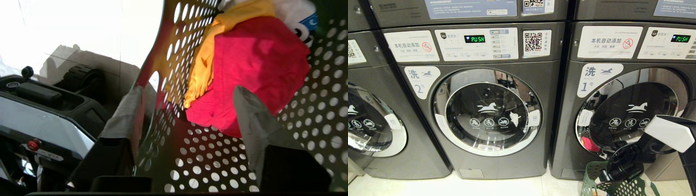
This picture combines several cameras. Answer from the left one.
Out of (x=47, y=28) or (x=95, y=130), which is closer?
(x=95, y=130)

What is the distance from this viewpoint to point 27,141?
0.439 m

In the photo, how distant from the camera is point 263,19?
328 millimetres

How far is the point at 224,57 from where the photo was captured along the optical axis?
1.070 feet

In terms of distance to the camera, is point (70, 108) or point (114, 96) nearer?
point (70, 108)

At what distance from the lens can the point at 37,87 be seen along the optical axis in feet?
1.347

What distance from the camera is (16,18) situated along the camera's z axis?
0.545 m

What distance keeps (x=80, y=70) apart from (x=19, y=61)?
315mm

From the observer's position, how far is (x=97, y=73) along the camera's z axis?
53.1 centimetres

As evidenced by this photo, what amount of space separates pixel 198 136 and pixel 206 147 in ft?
0.112

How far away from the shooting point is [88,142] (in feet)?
1.179

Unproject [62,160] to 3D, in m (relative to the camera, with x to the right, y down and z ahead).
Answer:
(-0.284, 0.158, 0.439)

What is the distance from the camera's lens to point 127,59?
516mm

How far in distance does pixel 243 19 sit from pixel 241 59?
0.244ft

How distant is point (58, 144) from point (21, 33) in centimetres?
42.9

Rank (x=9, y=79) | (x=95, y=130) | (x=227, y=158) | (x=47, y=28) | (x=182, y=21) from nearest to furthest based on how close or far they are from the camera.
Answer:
(x=182, y=21)
(x=227, y=158)
(x=95, y=130)
(x=9, y=79)
(x=47, y=28)

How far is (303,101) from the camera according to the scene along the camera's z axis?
32.1 cm

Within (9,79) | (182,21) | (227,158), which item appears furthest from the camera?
(9,79)

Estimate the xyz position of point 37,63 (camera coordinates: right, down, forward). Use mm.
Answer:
(-478, -122, 606)

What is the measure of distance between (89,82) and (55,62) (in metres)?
0.189

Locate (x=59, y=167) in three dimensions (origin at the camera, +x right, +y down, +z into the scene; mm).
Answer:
(-337, 202, 508)

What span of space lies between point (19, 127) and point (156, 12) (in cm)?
43.3

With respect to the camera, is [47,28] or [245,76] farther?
[47,28]
